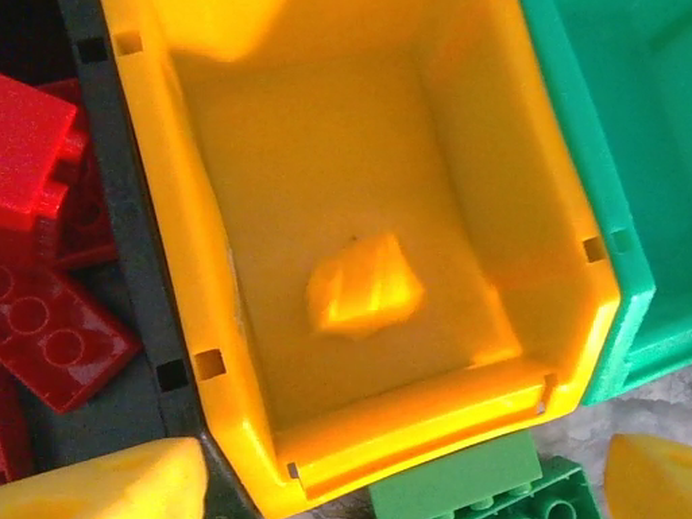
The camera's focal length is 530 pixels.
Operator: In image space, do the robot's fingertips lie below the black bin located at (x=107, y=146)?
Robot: Yes.
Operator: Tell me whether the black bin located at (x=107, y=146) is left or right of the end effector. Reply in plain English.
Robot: Looks like left.
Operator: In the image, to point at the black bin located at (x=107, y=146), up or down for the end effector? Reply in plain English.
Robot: Up from the camera's view.
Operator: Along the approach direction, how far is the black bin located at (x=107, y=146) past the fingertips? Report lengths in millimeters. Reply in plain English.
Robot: I'd say 68mm.
